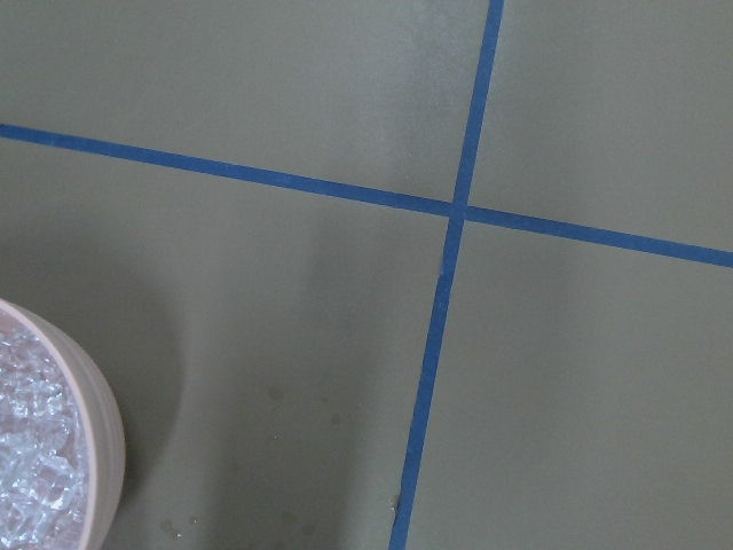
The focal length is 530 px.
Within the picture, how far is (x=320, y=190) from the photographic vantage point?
36.2cm

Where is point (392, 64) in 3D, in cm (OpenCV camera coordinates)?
(1.7, -14.6, 37.1)

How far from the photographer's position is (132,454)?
13.54 inches

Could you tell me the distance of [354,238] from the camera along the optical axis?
35.7 centimetres

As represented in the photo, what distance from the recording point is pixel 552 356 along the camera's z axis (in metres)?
0.341

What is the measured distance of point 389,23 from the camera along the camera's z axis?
14.78 inches

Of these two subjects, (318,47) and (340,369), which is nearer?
(340,369)

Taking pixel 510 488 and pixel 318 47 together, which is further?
pixel 318 47

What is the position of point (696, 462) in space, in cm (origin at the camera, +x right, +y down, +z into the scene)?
(20.6, 11.8, 33.0)

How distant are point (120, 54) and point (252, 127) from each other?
4.45 inches

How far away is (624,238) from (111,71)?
1.230ft

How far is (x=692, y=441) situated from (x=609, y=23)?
285 mm

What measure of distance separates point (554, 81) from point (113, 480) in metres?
0.368

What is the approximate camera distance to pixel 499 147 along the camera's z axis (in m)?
0.361

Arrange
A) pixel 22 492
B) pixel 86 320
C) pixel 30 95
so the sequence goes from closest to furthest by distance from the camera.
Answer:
pixel 22 492, pixel 86 320, pixel 30 95

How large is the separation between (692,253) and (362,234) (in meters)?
0.216

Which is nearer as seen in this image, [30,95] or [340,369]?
[340,369]

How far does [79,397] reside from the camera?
253mm

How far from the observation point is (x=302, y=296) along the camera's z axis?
0.353m

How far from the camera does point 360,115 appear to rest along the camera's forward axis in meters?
0.368

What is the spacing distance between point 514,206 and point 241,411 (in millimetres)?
226

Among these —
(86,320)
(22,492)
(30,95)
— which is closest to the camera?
(22,492)

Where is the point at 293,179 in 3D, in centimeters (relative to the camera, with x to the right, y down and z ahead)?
(-5.1, -6.4, 36.4)
